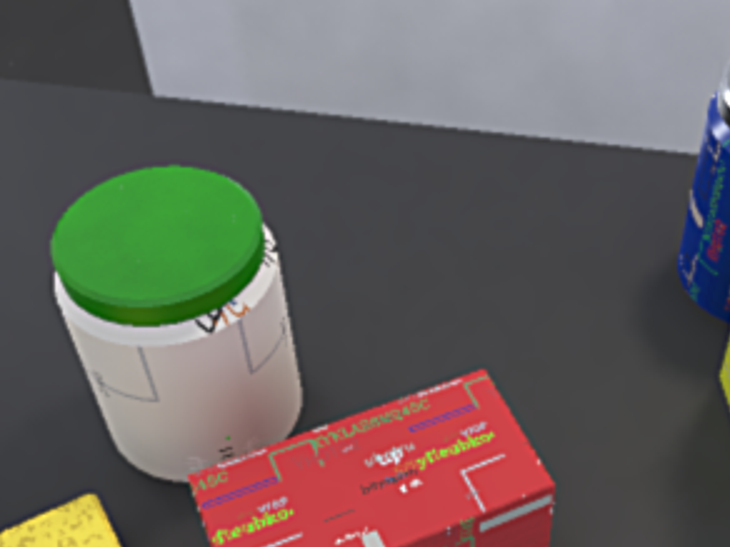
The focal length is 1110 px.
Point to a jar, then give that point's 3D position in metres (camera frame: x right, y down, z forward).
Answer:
(178, 318), at (-0.067, 0.017, 0.429)

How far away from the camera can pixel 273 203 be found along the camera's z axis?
2.067 feet

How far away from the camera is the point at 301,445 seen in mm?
418

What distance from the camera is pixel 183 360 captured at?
0.440 metres

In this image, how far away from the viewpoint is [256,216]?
0.451 m

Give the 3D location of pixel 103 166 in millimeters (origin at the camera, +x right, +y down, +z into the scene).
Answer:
(-143, -59, 660)

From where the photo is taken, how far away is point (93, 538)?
0.456 metres

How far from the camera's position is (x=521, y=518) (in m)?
0.404

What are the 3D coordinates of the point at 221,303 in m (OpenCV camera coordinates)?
(-0.053, 0.012, 0.434)

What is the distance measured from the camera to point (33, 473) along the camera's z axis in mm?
514

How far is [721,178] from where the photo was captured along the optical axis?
49.2 cm
